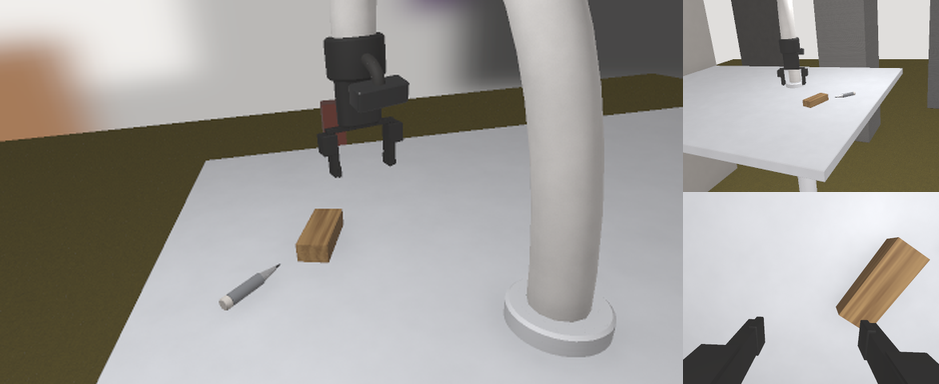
Work out how far the block at (881, 282) is from the camera's viewpoint. Tell me briefly. -> Looks like 15.2 cm.
Range to the spot at pixel (703, 232)? Answer in a sentence. -> The camera is 16.6 cm from the spot at pixel (703, 232).
What depth does the camera see the spot at pixel (794, 336) at? Tell me briefly. -> About 19.8 cm.
How far does the spot at pixel (810, 304) lie from the point of view of this shot? Tell me briefly. -> Somewhere near 18.5 cm.
